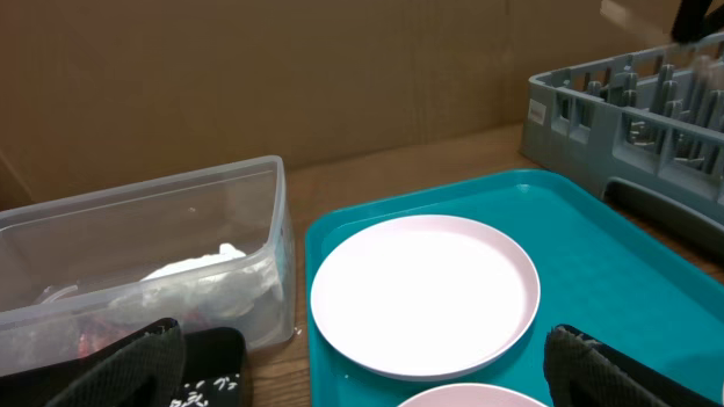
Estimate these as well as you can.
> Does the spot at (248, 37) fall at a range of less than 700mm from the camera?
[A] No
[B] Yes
[B]
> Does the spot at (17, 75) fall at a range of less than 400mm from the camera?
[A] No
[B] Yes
[A]
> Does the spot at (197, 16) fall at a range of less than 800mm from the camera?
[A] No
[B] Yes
[B]
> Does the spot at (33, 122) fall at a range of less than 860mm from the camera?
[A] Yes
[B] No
[A]
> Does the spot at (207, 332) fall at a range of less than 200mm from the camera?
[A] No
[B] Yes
[A]
